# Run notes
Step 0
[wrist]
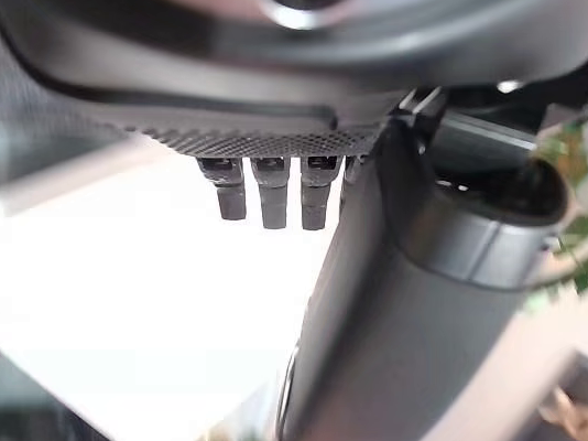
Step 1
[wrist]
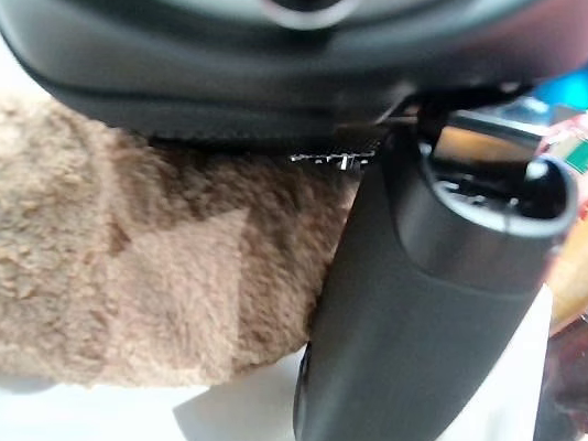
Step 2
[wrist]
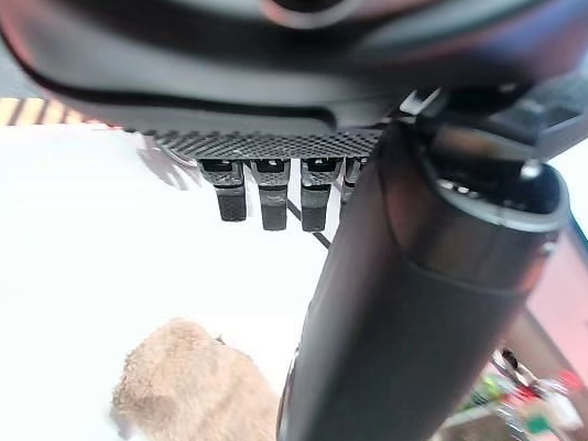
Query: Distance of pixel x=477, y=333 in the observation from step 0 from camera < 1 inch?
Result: no
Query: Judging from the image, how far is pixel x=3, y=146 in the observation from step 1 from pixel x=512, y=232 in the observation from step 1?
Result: That's roughly 4.5 inches.
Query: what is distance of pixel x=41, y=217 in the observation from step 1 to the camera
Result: It's 3.2 inches away.
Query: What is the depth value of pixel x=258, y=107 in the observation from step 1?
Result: About 2.3 inches from the camera.
